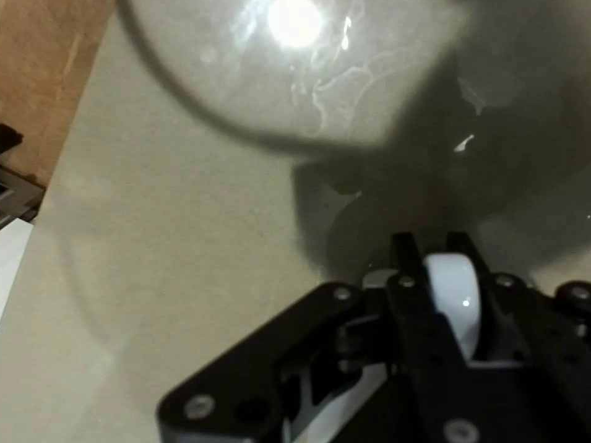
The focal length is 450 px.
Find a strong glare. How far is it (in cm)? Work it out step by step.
Pixel: (294, 17)
Endpoints: (268, 22), (322, 22)
Size in the image = 322 - 268 = 54 px
Real size: about 1.7 cm
Distance from the camera = focal length * real size / size in the image = 450 * 1.7 / 54 = 14.2 cm
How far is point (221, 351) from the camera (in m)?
0.21
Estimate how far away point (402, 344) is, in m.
0.09
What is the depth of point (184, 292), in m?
0.19
